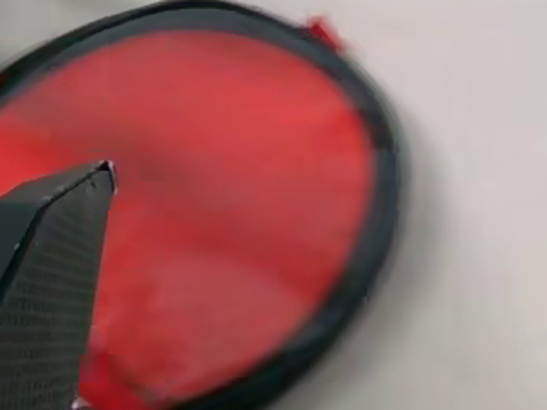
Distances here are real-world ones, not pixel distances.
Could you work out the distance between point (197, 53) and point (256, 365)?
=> 11.5 centimeters
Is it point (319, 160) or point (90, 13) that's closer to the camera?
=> point (319, 160)
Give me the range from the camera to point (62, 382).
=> 8.4 centimeters
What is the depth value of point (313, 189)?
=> 21.2 centimeters
